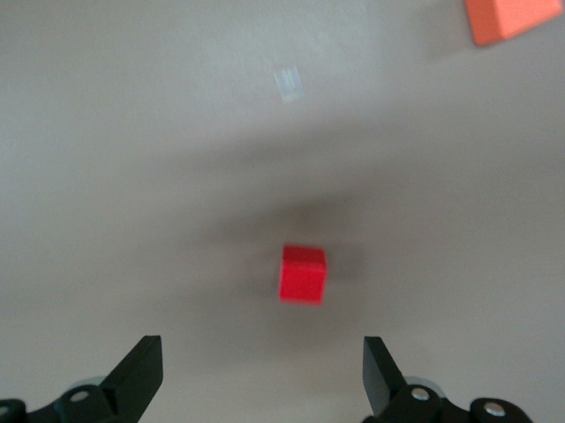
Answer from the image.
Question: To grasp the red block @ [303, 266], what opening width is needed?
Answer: 0.048 meters

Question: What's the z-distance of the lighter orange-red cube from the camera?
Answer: 0.295 meters

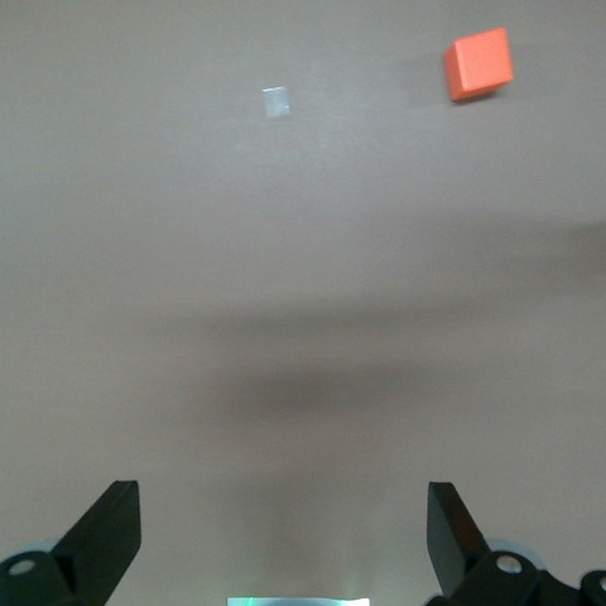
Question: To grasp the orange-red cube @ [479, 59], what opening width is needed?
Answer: 0.063 meters

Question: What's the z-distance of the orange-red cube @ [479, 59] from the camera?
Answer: 0.471 meters

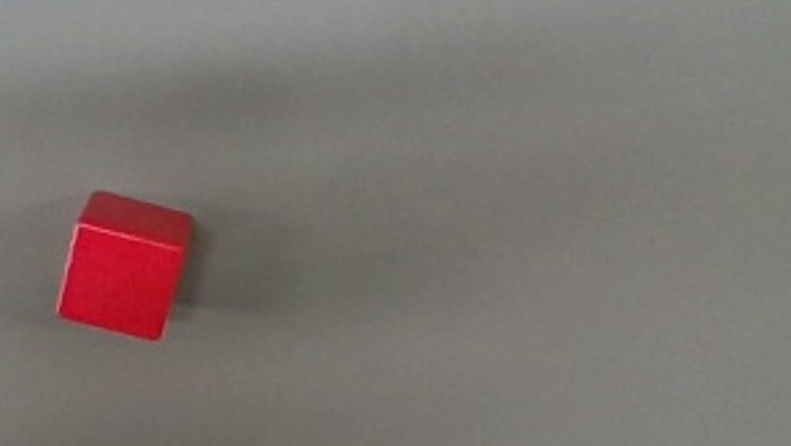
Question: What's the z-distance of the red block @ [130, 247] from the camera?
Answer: 0.461 meters

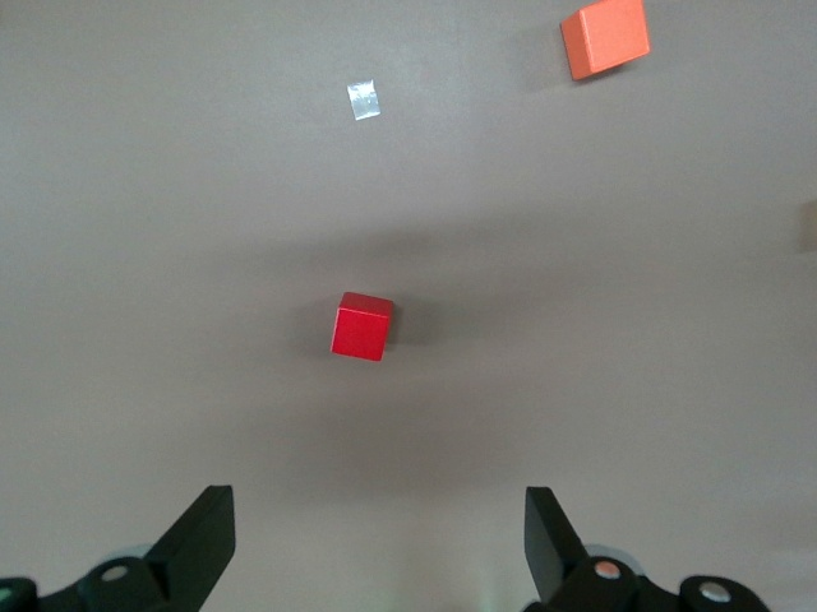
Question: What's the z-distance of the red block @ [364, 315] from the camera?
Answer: 0.458 meters

